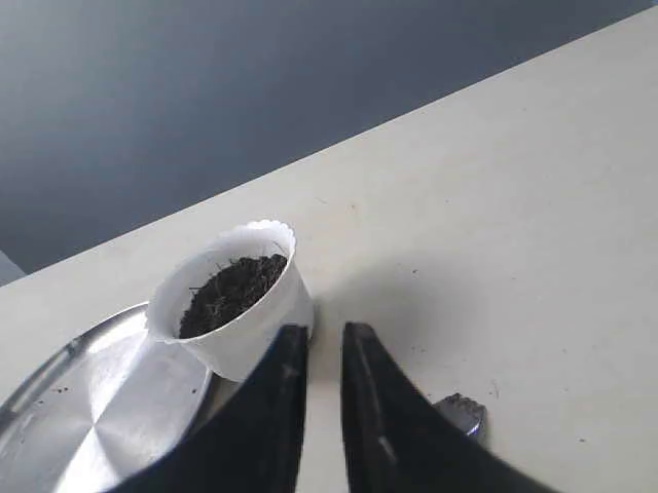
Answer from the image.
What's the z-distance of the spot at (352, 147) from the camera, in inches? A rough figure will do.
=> 26 in.
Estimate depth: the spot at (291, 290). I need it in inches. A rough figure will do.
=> 14 in.
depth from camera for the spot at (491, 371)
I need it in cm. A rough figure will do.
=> 32 cm.
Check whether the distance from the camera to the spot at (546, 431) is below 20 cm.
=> No.
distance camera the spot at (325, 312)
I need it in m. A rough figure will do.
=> 0.43 m.
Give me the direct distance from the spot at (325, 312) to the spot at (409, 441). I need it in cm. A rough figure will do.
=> 36 cm.
